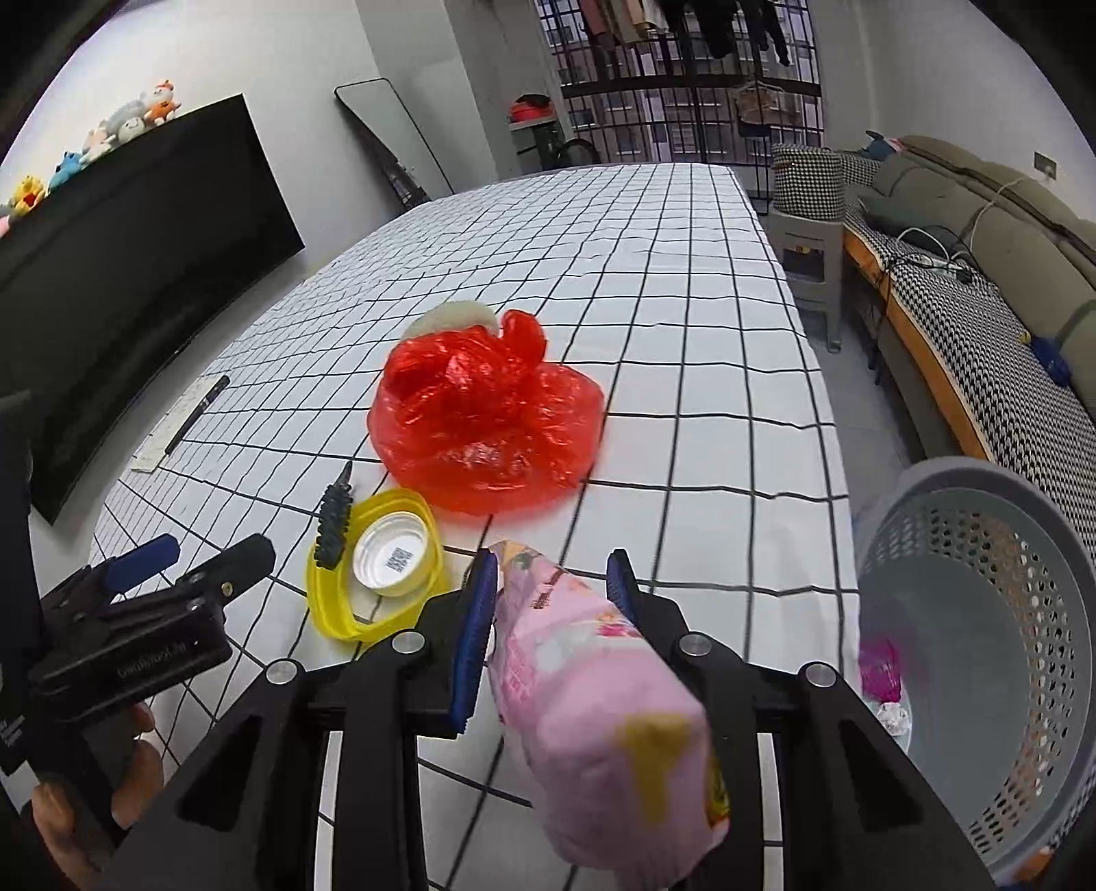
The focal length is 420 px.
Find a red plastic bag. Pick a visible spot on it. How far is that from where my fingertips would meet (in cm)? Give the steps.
Where the fingertips would meet: pixel (553, 583), depth ≈ 12.9 cm
Red plastic bag: pixel (481, 425), depth ≈ 18.0 cm
Forward = object depth - fingertip depth = 18.0 - 12.9 = 5.1 cm
Right of the fingertips ≈ -3.1 cm
Down from the fingertips ≈ -5.5 cm
Straight-line distance = sqrt(forward^2 + right^2 + down^2) = sqrt(5.1^2 + (-3.1)^2 + (-5.5)^2) = 8.1 cm
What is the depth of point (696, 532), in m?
0.168
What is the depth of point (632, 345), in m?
0.267
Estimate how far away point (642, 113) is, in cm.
265.1
